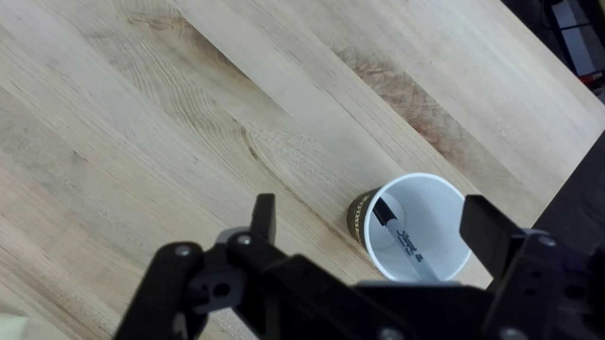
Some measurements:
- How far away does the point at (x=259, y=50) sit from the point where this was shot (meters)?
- About 0.370 meters.
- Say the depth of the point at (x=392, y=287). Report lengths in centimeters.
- About 9.6 centimeters.
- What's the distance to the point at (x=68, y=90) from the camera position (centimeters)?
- About 33.9 centimeters.
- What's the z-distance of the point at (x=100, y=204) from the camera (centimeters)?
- About 33.6 centimeters.
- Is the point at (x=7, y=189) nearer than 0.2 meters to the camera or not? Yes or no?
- No.
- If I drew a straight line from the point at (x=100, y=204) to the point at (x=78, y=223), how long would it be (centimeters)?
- About 2.7 centimeters.
